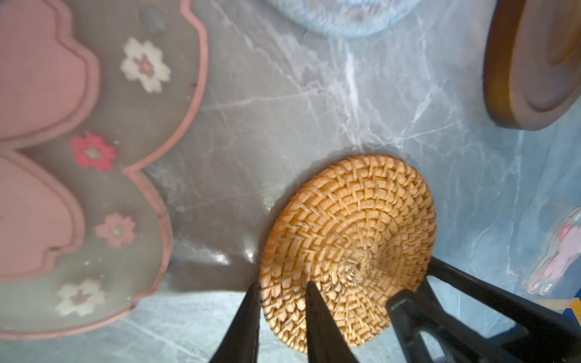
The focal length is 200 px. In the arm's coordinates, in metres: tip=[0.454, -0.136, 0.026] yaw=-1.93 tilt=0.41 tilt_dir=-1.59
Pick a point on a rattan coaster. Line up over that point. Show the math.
Rattan coaster: pixel (352, 236)
Where the gripper would land: (284, 292)
Offset right in the picture: about 0.036 m
Offset up in the picture: about 0.020 m
Picture right, in the arm's axes = (cos(yaw), sin(yaw)) = (cos(-1.93), sin(-1.93)) = (-0.352, -0.936)
Picture up, in the arm's axes = (-sin(yaw), cos(yaw)) = (0.936, -0.352)
Move = offset right * picture right + offset up * picture up = 0.036 * (-0.352, -0.936) + 0.020 * (0.936, -0.352) = (0.006, -0.041) m
Goal = tip + move = (0.454, -0.136) + (0.006, -0.041) = (0.460, -0.177) m
Distance to move = sqrt(0.006^2 + (-0.041)^2) = 0.041 m
Lined up before the move (within 0.02 m)? 0.041 >= 0.02, so no
